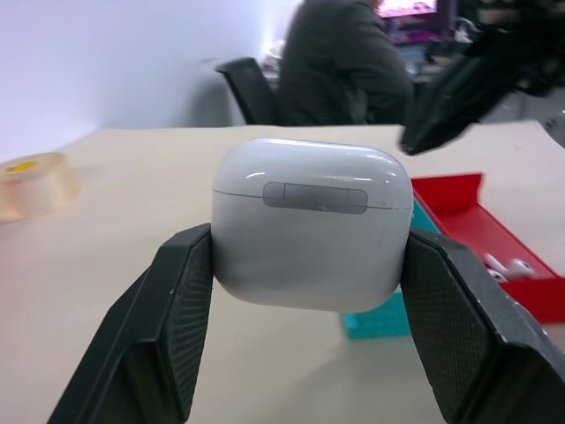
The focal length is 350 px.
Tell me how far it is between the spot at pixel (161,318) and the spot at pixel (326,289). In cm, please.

4.4 centimetres

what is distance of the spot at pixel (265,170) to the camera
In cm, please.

8.4 centimetres

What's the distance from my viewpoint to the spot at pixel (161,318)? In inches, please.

2.4 inches

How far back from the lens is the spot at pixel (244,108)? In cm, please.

92.8 centimetres

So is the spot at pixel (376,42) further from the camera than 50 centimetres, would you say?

Yes

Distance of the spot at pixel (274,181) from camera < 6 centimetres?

No

